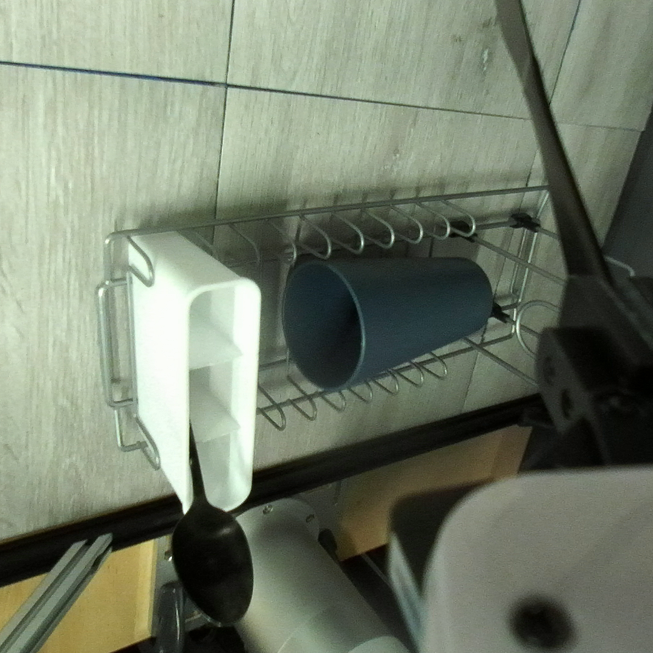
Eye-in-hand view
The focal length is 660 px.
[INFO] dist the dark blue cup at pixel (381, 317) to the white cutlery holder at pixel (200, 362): 12.5 cm
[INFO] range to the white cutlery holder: 35.3 cm
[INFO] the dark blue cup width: 7.9 cm
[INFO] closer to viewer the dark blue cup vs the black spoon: The black spoon
